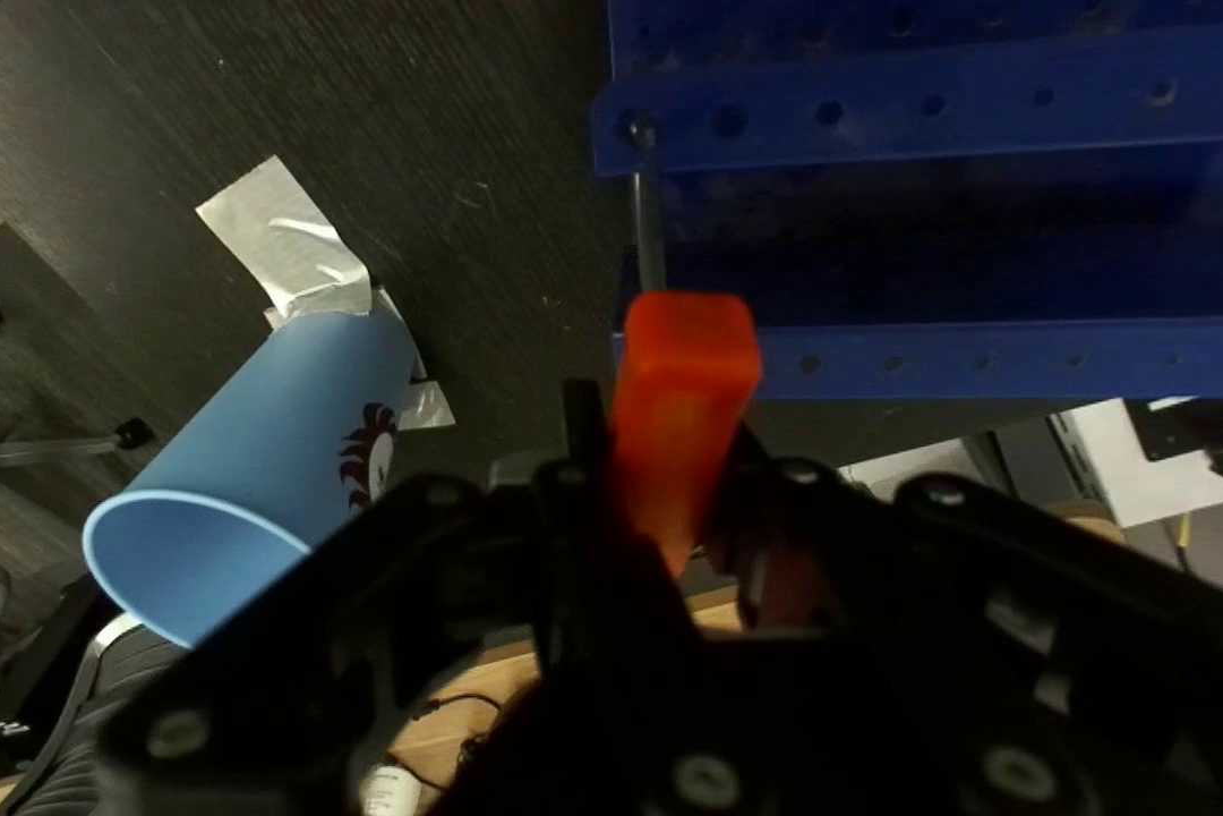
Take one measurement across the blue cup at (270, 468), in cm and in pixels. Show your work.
Physical size ≈ 16.3 cm
Edge pixels: (127, 610), (408, 333)
Size in the image = sqrt((408 - 127)^2 + (610 - 333)^2) = 395 px
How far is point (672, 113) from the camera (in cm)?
18.8
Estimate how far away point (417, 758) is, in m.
1.132
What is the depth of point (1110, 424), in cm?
101.5
